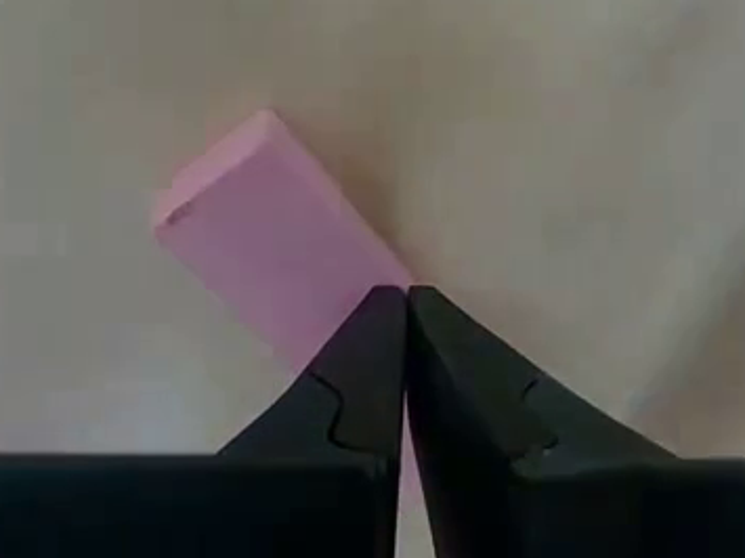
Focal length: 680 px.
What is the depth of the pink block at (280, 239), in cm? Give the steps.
True size ≈ 2.6 cm
Endpoints: (216, 293), (339, 191)
Size in pixels = √((339 - 216)² + (293 - 191)²) = 160 px
Depth = focal length × true size / size in pixels = 680 × 2.6 / 160 = 11.1 cm
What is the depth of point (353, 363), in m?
0.076
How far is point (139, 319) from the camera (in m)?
0.117
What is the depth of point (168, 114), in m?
0.101
